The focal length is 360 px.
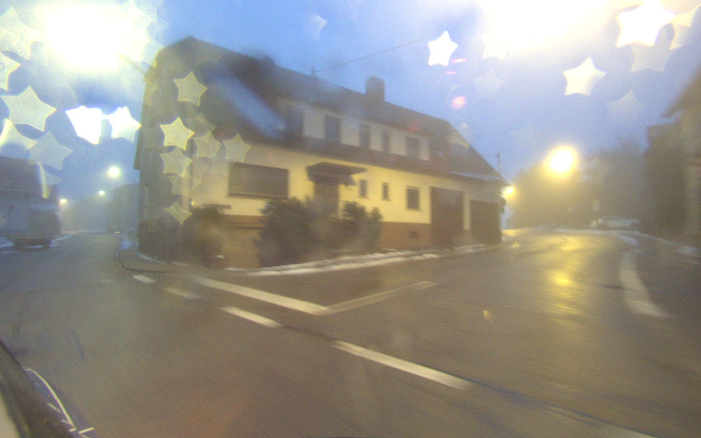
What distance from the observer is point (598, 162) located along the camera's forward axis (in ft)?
125

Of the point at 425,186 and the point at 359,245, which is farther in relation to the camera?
the point at 425,186

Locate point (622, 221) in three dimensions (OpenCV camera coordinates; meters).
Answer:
(28.45, 0.34, 37.31)

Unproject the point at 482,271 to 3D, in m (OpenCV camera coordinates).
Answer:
(4.24, 1.60, 11.22)

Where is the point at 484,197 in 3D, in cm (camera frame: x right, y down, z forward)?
(978, -138, 2559)

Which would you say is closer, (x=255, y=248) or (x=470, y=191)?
(x=255, y=248)

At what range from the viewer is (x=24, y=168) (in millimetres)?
40662

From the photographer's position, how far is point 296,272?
1111 centimetres

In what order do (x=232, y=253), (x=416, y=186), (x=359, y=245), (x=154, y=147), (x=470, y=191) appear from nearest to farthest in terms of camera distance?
(x=232, y=253), (x=359, y=245), (x=154, y=147), (x=416, y=186), (x=470, y=191)

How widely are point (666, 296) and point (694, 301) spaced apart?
1.47 ft

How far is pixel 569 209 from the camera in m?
46.5

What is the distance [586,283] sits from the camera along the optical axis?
342 inches

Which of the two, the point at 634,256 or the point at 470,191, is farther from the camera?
the point at 470,191

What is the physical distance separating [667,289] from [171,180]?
15.6 m

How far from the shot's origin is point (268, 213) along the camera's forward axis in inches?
612

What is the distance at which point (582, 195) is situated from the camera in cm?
3928

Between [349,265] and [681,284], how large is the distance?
8.65m

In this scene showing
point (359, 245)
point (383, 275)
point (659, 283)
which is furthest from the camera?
point (359, 245)

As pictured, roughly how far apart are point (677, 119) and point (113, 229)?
287 feet

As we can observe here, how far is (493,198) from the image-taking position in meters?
26.3

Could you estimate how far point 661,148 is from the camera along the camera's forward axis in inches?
807

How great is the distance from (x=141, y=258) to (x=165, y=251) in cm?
193

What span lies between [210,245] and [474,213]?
18.4 metres
